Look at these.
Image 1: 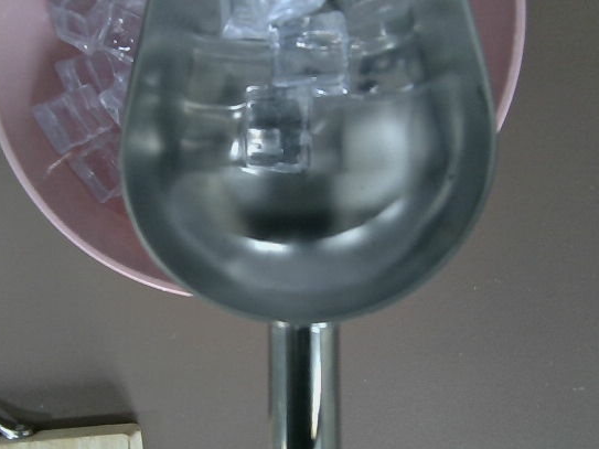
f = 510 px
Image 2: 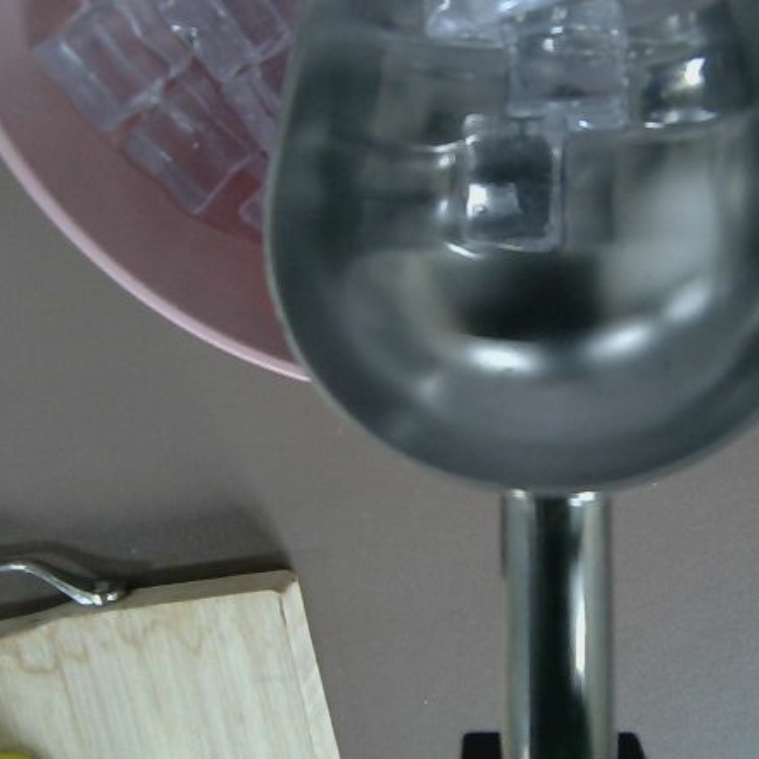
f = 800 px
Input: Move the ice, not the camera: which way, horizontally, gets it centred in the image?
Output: Right.
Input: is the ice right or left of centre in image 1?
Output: Left.
